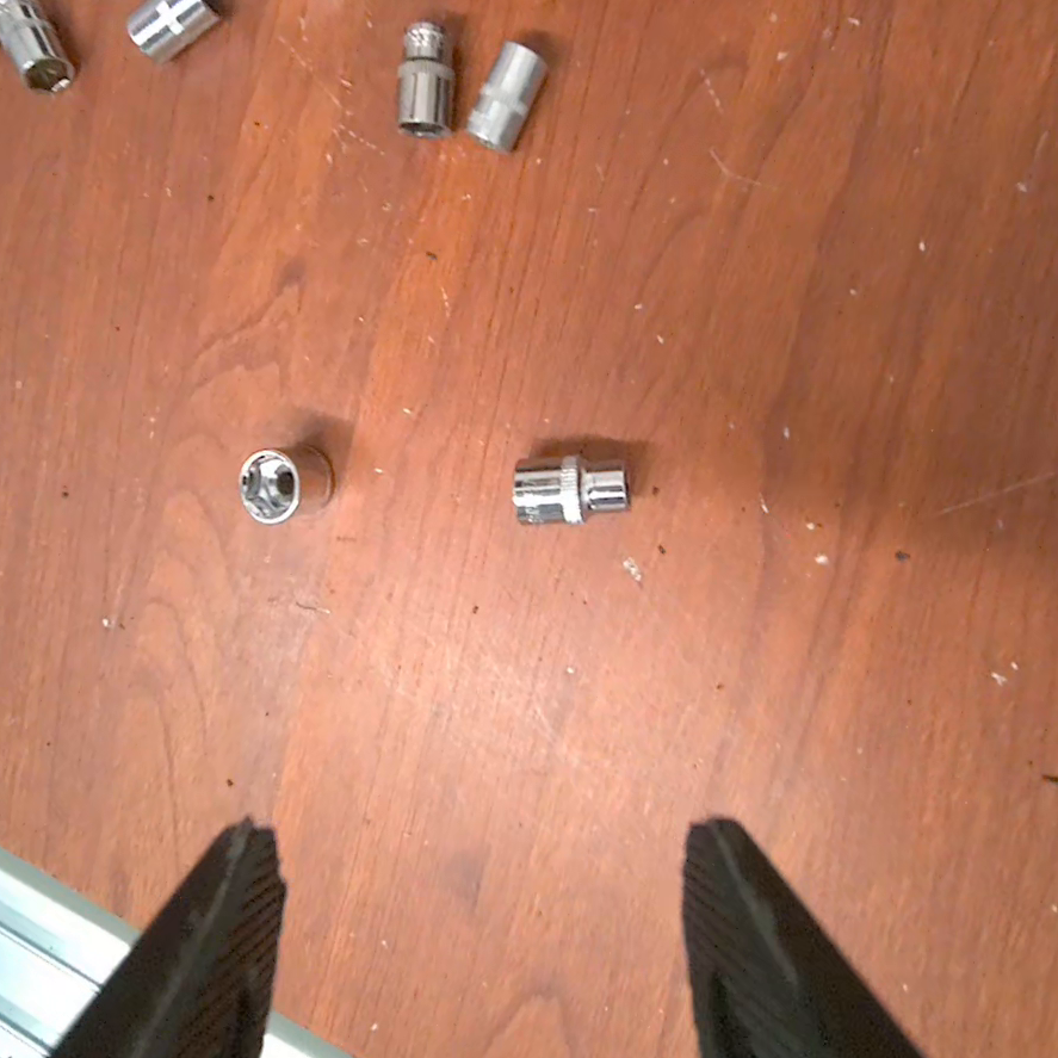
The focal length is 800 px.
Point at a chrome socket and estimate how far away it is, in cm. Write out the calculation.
Position in the image: (567, 486)
Edges: (511, 497), (626, 483)
Size in pixels = √((626 - 511)² + (497 - 483)²) = 116 px
Physical size ≈ 2.9 cm
Distance from the camera = focal length · physical size / size in pixels = 800 · 2.9 / 116 = 20.0 cm
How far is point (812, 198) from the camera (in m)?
0.196
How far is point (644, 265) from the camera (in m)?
0.209
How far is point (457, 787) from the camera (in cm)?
22.7
